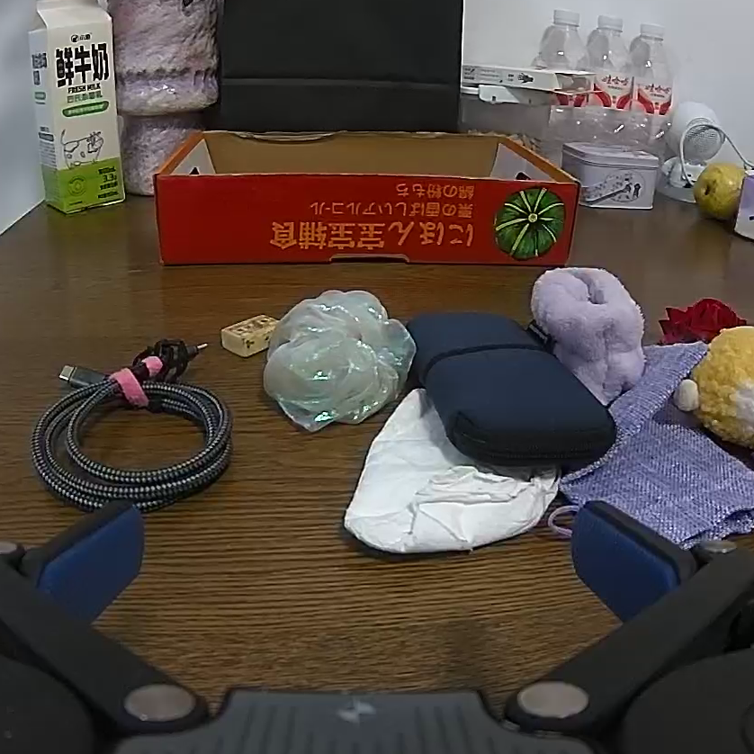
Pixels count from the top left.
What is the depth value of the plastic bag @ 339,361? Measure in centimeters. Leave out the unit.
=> 29.4
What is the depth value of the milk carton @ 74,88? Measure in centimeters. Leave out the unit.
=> 59.9
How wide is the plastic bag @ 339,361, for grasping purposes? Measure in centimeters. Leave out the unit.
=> 6.6
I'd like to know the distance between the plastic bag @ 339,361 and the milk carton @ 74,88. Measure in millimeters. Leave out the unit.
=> 491
